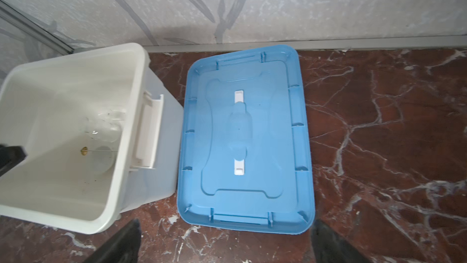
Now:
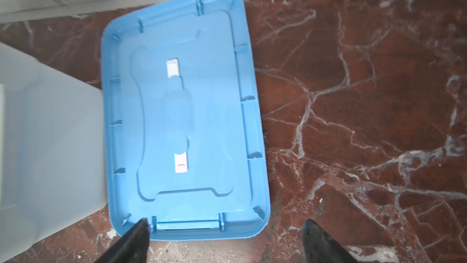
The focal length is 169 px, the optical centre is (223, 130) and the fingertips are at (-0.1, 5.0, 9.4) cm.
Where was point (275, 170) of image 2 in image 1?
[318, 183]
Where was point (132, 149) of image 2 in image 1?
[200, 153]
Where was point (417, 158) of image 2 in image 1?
[443, 186]
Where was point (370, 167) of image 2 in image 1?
[401, 189]
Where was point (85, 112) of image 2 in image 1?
[174, 120]
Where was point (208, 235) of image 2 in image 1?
[258, 229]
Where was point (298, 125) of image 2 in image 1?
[338, 149]
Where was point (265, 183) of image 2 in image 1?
[310, 192]
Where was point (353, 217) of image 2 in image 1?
[387, 231]
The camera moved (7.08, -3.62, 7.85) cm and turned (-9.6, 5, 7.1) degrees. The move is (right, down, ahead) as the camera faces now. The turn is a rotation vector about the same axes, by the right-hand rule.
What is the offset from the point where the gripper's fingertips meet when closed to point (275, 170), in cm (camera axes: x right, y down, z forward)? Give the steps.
In image 1: (318, 183)
Lens distortion: small
Corrected for the turn = (318, 183) rotated by (9.6, -5, -7.1) degrees = (301, 141)
Shift in y = 141 - 170 = -29 px
Pixels from centre = 141 - 130 = 11 px
Depth = (focal length * move down - pixels from centre * move ahead) / shift = (169 * (-3.62) - 11 * 7.85) / (-29) = (-611.78 - 86.35) / (-29) = -698.13 / (-29) = 24.1 cm
Right of the camera ~ 7.4 cm
Down from the camera ~ 5.4 cm
From the fingertips = (right, down, depth) - fingertips = (7.4, 5.4, 24.1) - (-0.1, 5.0, 9.4) = (7.5, 0.4, 14.7) cm
Between the fingers? no
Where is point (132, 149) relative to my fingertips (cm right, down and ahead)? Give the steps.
In image 1: (200, 153)
Lens distortion: small
Corrected for the turn = (200, 153) rotated by (9.6, -5, -7.1) degrees = (186, 128)
Shift in x = 186 - 132 = 54 px
Pixels from centre = 186 - 223 = -37 px
Depth = (focal length * move right - pixels from centre * move ahead) / shift = (169 * 7.08 - (-37) * 7.85) / 54 = (1196.52 - (-290.45)) / 54 = 1486.97 / 54 = 27.5 cm
Right of the camera ~ -14.6 cm
Down from the camera ~ 3.0 cm
From the fingertips = (right, down, depth) - fingertips = (-14.6, 3.0, 27.5) - (-0.1, 5.0, 9.4) = (-14.5, -2.0, 18.1) cm
Between the fingers? no
